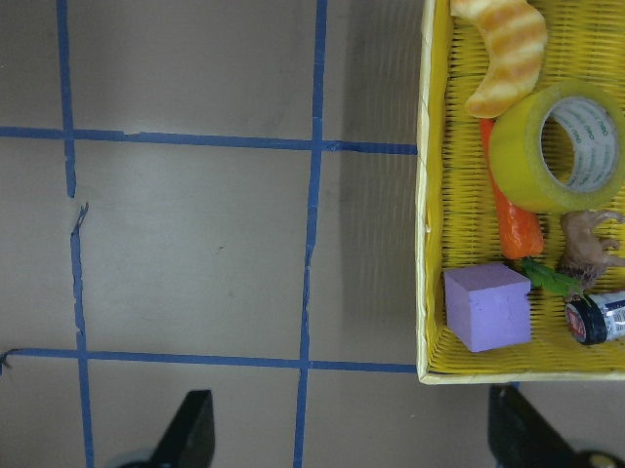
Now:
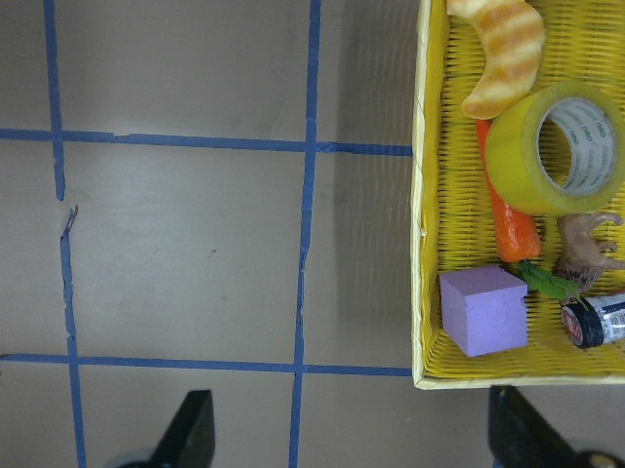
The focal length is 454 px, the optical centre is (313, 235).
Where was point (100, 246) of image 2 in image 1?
[109, 242]
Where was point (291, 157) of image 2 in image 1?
[297, 155]
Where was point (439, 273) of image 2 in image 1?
[444, 270]
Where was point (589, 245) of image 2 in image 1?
[592, 242]
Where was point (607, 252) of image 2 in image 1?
[610, 249]
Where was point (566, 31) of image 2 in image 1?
[569, 32]
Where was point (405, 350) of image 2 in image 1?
[410, 346]
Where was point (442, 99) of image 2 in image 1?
[446, 99]
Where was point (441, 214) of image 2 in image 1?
[446, 212]
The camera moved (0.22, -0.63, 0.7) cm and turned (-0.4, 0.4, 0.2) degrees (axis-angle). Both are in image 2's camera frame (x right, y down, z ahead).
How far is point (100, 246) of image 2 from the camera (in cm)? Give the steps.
Same point in image 1: (109, 242)
Lens distortion: small
Without the rotation = (109, 242) rotated by (0.4, -0.4, -0.2) degrees = (105, 240)
Parallax in y = 240 - 246 = -6 px, too small to triangulate
Depth by eye ≈ 46.2 cm
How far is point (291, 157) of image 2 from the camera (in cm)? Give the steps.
Same point in image 1: (297, 155)
Lens distortion: small
Without the rotation = (297, 155) rotated by (0.4, -0.4, -0.2) degrees = (294, 152)
Parallax in y = 152 - 157 = -5 px, too small to triangulate
Depth by eye ≈ 44.0 cm
